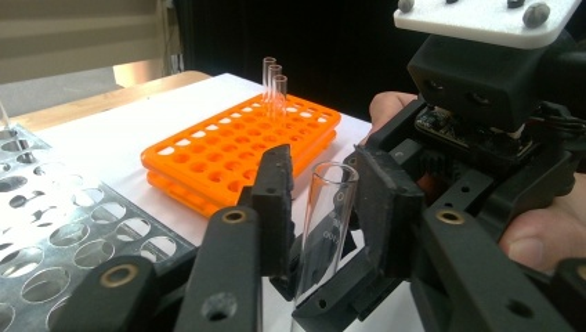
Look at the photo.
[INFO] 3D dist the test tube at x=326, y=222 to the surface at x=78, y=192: 19.0 centimeters.
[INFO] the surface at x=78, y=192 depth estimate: 20.1 centimeters.
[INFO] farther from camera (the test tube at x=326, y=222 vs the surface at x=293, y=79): The surface at x=293, y=79.
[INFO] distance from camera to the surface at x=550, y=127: 11.4 centimeters.
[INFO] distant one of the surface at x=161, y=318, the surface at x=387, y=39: The surface at x=387, y=39.
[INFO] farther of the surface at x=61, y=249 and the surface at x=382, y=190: The surface at x=61, y=249.
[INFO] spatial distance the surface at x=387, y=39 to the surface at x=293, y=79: 42.8 centimeters.
